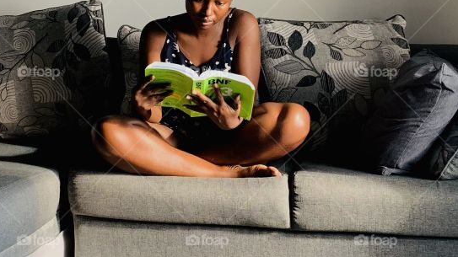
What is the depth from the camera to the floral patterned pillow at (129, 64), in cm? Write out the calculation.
Edge pixels: (129, 25), (126, 114)
Real span across the view ≈ 33.4 cm
Span in the image = √((129 − 126)² + (114 − 25)²) = 89 px
Focal length ≈ 830 px
Depth = focal length × real span ÷ span in the image = 830 × 33.4 ÷ 89 = 311.5 cm
